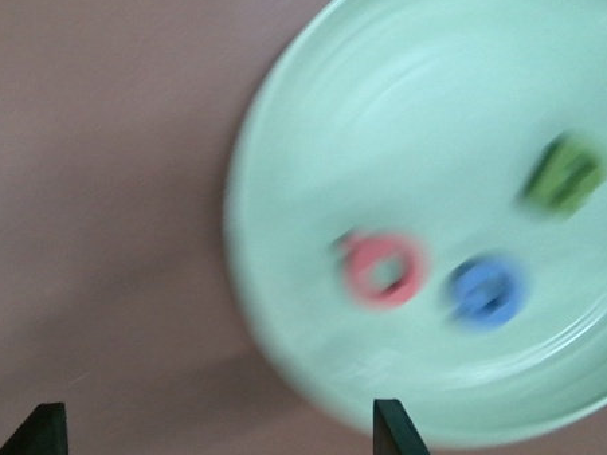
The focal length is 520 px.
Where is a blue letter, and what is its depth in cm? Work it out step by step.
Location: (486, 289)
Endpoints: (447, 291), (524, 291)
Size in pixels = 524 - 447 = 77 px
Actual size ~ 3.4 cm
Depth = focal length * actual size / size in pixels = 520 * 3.4 / 77 = 23.0 cm
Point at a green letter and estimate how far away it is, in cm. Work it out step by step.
Location: (563, 175)
Endpoints: (539, 209), (589, 146)
Size in pixels = sqrt((589 - 539)**2 + (209 - 146)**2) = 80 px
Actual size ~ 3.2 cm
Depth = focal length * actual size / size in pixels = 520 * 3.2 / 80 = 20.8 cm
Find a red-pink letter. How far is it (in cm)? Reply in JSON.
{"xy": [384, 269], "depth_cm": 22.0}
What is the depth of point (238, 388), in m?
0.238
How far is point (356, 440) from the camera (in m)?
0.246
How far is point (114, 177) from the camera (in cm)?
21.5
